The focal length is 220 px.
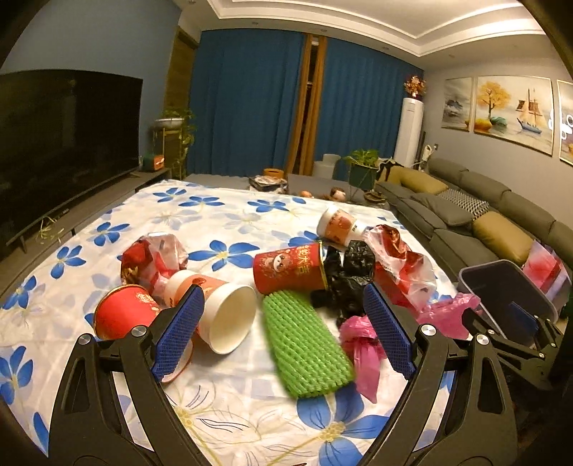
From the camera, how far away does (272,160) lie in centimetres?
315.7

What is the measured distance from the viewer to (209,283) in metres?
0.192

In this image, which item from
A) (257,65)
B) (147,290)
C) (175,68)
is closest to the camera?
(147,290)

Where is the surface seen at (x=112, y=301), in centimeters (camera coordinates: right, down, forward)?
(-15.5, 6.6, 14.4)

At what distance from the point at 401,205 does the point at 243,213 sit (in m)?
1.871

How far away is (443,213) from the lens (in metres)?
1.507

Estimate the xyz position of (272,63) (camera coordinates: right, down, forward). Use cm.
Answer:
(-16.4, -239.5, 250.9)

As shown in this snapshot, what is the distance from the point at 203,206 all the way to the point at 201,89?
3125mm

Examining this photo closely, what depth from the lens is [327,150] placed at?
122.49 inches

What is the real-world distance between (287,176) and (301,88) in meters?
1.688

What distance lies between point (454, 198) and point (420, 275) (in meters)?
2.120

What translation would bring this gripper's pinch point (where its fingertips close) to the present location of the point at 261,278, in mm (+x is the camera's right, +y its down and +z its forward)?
(-26, 23, 117)

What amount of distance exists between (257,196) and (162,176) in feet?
5.461

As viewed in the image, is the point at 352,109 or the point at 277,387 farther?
the point at 352,109

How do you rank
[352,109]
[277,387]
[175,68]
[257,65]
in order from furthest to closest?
1. [352,109]
2. [257,65]
3. [175,68]
4. [277,387]

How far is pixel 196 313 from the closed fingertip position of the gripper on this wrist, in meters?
0.055

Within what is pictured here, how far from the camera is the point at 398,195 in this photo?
200.4 centimetres

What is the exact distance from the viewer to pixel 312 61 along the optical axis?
8.298 ft

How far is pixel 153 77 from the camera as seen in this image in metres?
1.604

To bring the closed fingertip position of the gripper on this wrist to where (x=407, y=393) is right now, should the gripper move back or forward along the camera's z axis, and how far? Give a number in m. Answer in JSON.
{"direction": "back", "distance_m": 0.088}

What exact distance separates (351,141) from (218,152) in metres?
2.031

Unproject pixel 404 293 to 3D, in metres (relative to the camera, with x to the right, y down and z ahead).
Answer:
(0.143, 0.078, 0.225)

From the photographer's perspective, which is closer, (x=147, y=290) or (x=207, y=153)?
(x=147, y=290)

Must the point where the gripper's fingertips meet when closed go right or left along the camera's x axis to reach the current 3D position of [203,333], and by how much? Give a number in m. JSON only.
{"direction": "left", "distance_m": 0.069}

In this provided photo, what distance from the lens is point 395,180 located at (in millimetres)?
2538

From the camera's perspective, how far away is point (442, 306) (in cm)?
18.2

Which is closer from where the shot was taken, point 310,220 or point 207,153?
point 310,220
